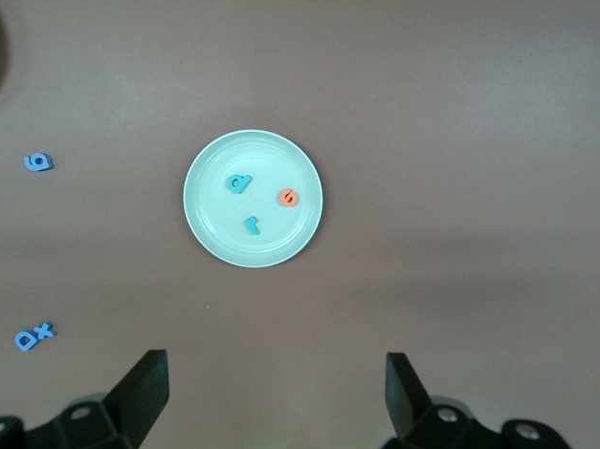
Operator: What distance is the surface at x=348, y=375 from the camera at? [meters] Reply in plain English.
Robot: Seen from the camera, the surface at x=348, y=375 lies at a depth of 0.607 m.
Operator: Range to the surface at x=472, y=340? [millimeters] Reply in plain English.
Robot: Measured from the camera, the surface at x=472, y=340 is 594 mm away.
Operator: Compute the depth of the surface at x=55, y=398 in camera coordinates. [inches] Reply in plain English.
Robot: From where the picture was taken, the surface at x=55, y=398 is about 24.4 in away.
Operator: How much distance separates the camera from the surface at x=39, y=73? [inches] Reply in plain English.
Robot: Along the camera's viewing axis, the surface at x=39, y=73 is 20.5 in out.
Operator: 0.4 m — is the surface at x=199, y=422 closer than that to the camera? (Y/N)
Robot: N.
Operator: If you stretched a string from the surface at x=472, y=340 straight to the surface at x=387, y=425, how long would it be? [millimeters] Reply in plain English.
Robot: The 3D distance between the surface at x=472, y=340 and the surface at x=387, y=425 comes to 206 mm.
